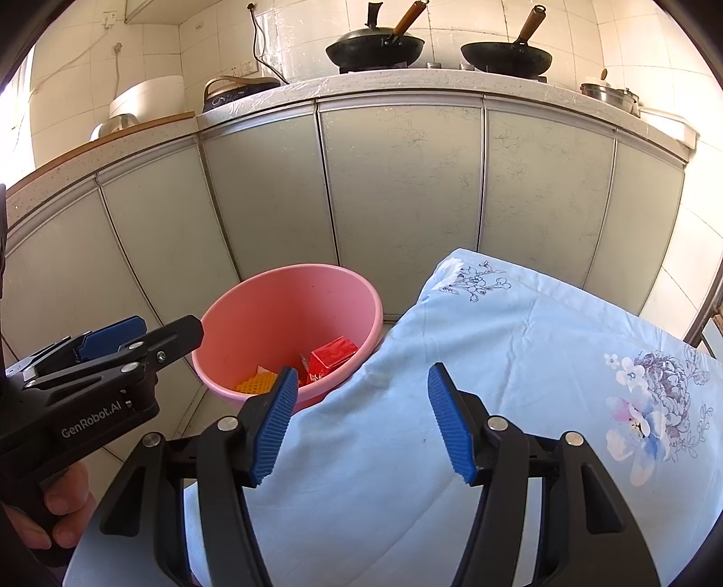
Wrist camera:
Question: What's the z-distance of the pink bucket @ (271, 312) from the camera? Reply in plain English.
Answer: The range from the camera to the pink bucket @ (271, 312) is 0.398 m.

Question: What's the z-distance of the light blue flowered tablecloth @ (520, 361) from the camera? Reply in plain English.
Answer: The range from the camera to the light blue flowered tablecloth @ (520, 361) is 0.229 m.

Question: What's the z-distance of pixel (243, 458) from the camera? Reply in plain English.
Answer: The range from the camera to pixel (243, 458) is 0.064 m.

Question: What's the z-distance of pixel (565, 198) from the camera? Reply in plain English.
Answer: The range from the camera to pixel (565, 198) is 0.550 m.

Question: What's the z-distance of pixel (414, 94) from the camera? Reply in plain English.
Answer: The range from the camera to pixel (414, 94) is 0.495 m.

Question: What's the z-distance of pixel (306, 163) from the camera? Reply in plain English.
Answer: The range from the camera to pixel (306, 163) is 0.642 m.

